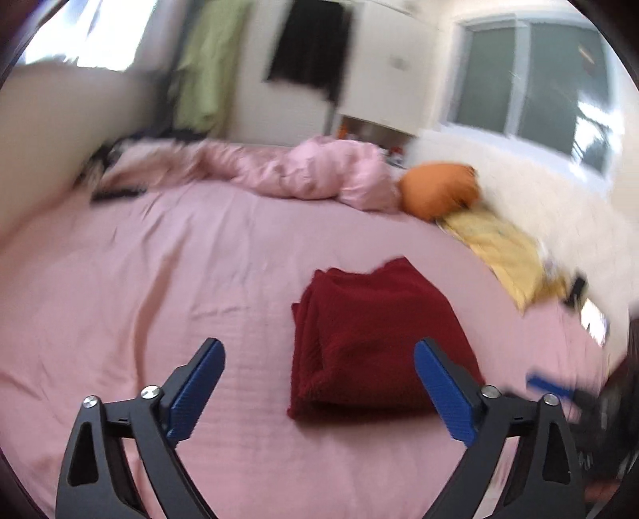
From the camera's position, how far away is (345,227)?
2.061 feet

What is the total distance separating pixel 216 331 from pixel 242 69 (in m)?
1.626

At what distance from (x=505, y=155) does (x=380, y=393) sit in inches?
51.63

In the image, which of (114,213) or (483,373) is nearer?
(483,373)

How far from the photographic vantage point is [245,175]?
73.1cm

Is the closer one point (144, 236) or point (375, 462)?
point (375, 462)

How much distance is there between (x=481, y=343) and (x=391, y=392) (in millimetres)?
270

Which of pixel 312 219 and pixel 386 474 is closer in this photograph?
pixel 386 474

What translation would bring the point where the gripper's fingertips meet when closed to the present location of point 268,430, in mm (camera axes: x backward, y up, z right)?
(-84, -131, -52)

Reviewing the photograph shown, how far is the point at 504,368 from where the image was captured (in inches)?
12.80

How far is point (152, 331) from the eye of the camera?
0.268 m

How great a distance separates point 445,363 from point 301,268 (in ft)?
1.255

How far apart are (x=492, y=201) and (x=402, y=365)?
3.898ft

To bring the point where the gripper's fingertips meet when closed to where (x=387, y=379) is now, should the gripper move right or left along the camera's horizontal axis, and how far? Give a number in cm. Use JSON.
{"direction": "right", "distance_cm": 7.0}

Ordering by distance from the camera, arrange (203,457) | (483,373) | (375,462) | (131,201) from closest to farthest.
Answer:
(203,457) → (375,462) → (483,373) → (131,201)

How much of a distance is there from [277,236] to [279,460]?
0.435 metres

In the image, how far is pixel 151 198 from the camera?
1.839 feet

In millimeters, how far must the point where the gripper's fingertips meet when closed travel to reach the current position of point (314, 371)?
132

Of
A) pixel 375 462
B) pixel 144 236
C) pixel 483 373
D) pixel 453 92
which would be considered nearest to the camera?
pixel 375 462

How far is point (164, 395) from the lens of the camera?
65mm

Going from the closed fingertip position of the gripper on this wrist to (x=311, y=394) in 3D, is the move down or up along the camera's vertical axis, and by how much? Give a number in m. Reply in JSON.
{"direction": "down", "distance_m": 0.086}

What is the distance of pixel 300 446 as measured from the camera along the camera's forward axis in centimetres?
20.6

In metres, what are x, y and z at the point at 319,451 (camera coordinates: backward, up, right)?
(-0.203, -0.184, 0.000)

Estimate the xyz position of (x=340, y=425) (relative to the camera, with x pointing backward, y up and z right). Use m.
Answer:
(-0.234, -0.169, 0.024)

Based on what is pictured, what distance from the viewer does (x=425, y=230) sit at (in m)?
0.749

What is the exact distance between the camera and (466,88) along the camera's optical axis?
109.2 cm

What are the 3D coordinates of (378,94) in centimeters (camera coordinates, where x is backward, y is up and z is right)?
(-135.3, 124.2, 41.8)
